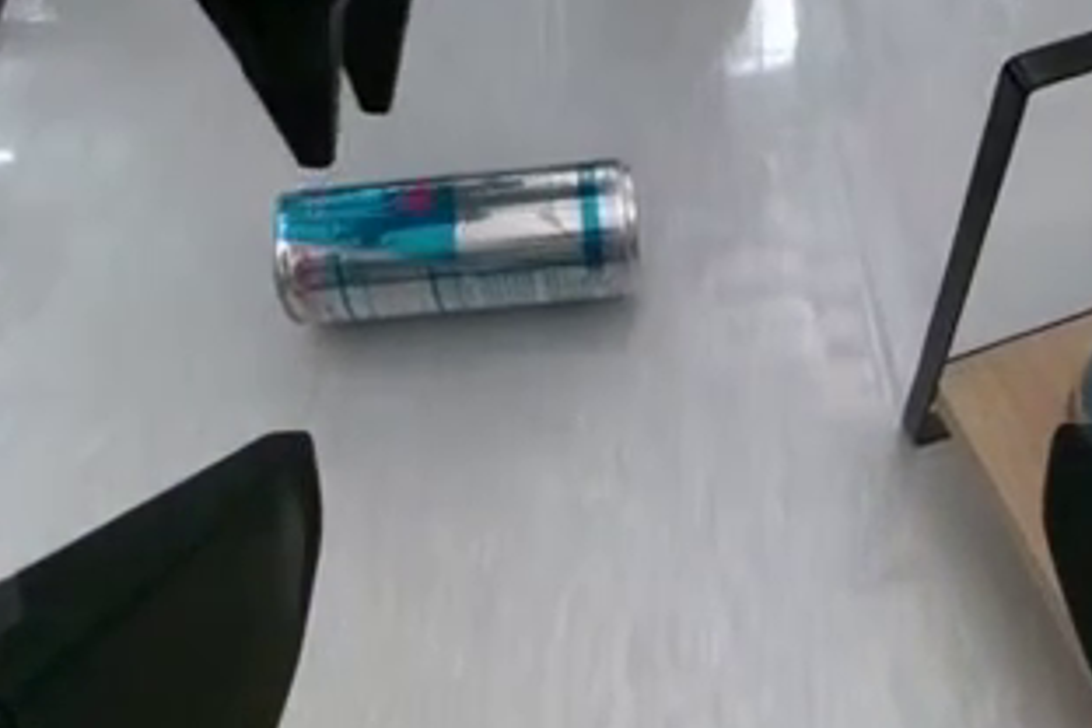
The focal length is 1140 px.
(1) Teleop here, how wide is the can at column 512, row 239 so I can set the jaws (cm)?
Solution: 4.9 centimetres
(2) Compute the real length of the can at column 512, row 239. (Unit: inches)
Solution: 5.2 inches
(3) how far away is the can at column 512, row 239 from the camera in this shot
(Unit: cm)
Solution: 41.1 centimetres
